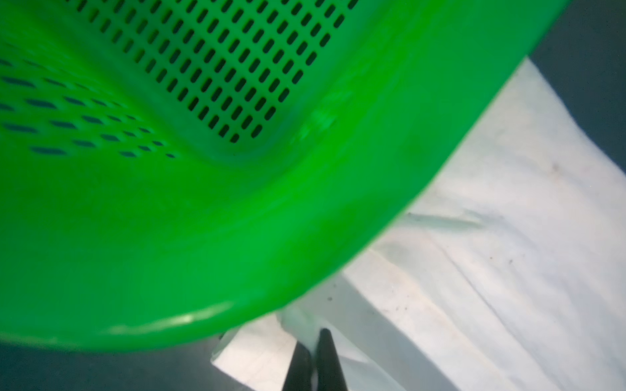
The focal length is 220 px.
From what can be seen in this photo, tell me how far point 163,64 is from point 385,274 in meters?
0.171

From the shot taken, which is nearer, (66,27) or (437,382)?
(66,27)

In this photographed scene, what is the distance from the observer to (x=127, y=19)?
4.82 inches

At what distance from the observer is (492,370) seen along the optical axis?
14.5 cm

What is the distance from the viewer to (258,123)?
0.128 metres

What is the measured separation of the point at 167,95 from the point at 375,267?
0.153 meters

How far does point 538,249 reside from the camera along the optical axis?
14.3cm

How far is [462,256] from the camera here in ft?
0.458

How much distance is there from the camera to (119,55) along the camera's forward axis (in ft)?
0.397

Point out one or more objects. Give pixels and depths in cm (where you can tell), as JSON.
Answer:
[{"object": "white cloth", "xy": [477, 272], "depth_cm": 14.1}, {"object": "bright green perforated basket", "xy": [201, 238]}]

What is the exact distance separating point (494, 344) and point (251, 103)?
21.0cm

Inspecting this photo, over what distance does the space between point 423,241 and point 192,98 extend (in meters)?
0.157

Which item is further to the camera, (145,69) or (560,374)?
(560,374)

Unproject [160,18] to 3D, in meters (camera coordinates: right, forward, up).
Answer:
(-0.083, 0.122, 0.089)

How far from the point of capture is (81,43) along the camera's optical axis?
11.9cm

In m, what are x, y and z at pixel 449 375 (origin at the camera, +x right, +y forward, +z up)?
(0.090, 0.143, -0.111)

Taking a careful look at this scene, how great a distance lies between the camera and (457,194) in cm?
13.7
